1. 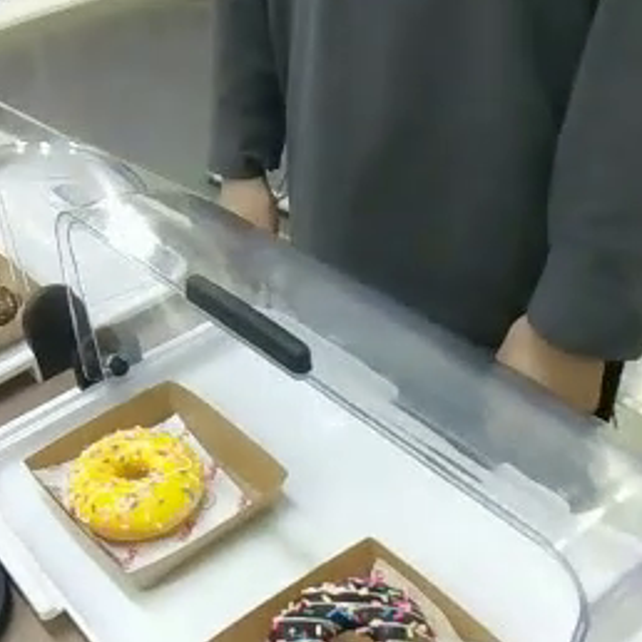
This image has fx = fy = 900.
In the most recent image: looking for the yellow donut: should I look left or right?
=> left
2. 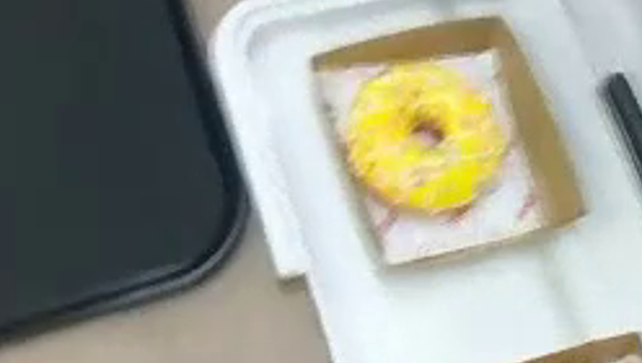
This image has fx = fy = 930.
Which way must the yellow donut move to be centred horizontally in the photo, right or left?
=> left
